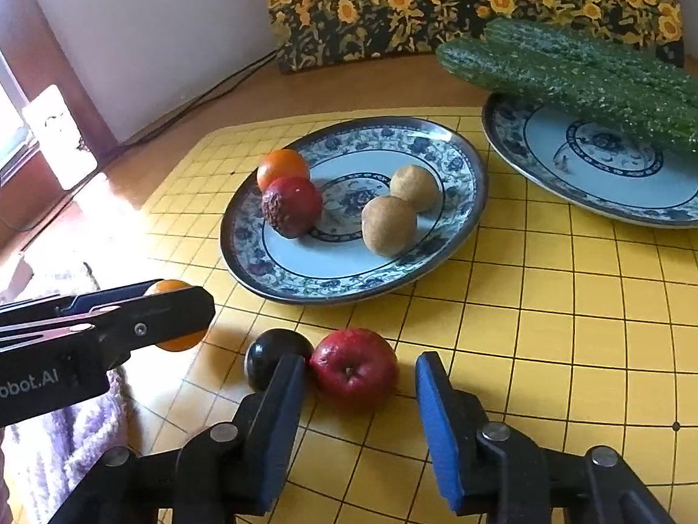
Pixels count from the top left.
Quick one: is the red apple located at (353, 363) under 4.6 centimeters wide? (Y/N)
Y
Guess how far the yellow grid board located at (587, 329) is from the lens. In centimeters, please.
about 12.7 centimeters
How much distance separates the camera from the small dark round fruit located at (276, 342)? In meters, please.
about 0.135 meters
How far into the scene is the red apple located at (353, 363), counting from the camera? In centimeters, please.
about 11.6 centimeters
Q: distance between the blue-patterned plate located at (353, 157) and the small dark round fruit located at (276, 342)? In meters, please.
about 0.141 meters
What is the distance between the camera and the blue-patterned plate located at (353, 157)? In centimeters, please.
about 23.2 centimeters
